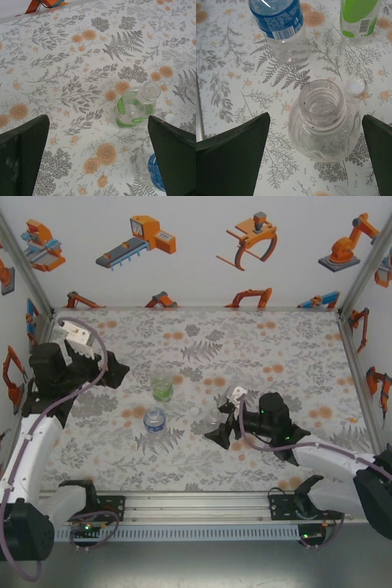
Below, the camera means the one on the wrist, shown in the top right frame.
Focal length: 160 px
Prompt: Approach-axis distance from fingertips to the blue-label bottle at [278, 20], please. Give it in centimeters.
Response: 12cm

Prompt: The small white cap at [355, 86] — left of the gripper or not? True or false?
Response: False

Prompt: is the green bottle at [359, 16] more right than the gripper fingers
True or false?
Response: True

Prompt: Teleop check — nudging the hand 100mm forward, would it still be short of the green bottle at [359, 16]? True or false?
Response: True

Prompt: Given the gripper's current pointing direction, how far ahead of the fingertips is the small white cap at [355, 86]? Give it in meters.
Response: 0.10m

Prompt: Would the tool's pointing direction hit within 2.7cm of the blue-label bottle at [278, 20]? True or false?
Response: False

